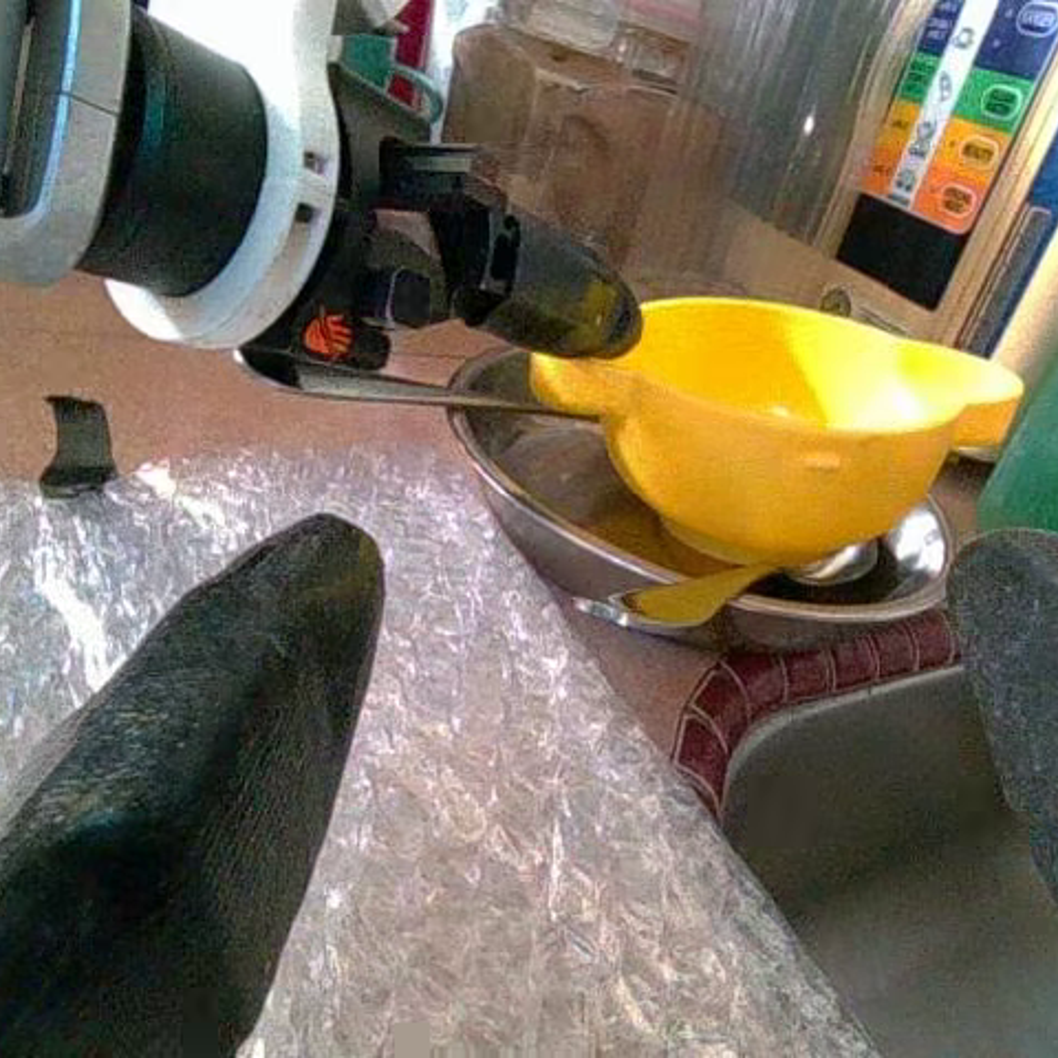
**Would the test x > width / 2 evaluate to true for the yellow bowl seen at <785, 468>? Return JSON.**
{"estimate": "yes"}

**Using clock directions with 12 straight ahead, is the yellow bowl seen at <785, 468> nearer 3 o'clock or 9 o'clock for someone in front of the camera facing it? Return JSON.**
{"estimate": "9 o'clock"}

